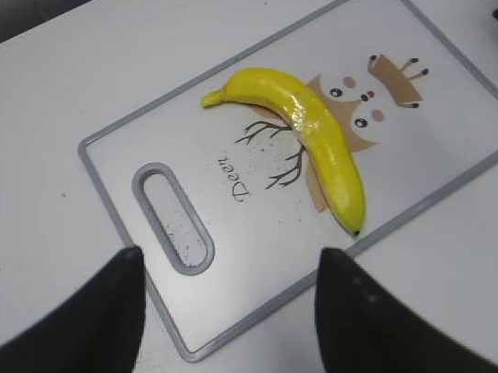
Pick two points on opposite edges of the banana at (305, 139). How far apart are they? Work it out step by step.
Actual span ≈ 15.8 cm
Edge pixels: (232, 76), (364, 190)
Span in the image = √((364 − 232)² + (190 − 76)²) = 174 px
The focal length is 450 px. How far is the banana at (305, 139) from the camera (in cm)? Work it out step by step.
Distance = focal length × actual span / span in the image = 450 × 15.8 / 174 = 40.9 cm
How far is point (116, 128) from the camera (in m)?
0.443
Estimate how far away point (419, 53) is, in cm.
45.3
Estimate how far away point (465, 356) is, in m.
0.072
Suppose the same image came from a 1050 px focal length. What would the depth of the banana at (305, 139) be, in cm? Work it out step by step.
Distance = focal length × actual span / span in the image = 1050 × 15.8 / 174 = 95.3 cm
